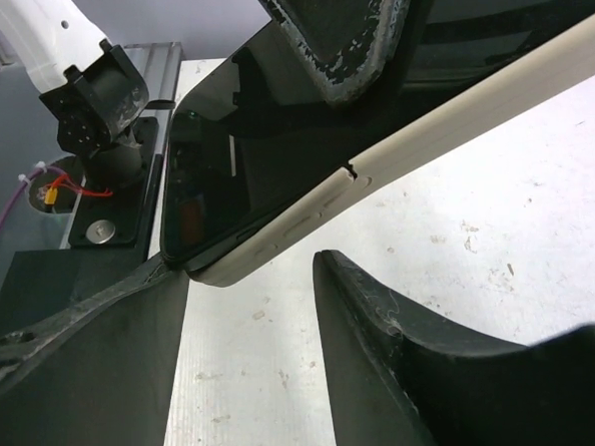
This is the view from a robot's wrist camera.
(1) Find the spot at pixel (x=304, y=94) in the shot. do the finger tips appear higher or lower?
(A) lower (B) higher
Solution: A
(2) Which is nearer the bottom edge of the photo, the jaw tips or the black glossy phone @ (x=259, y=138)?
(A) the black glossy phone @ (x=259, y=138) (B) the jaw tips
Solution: B
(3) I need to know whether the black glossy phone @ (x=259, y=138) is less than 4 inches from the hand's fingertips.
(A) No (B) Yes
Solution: B
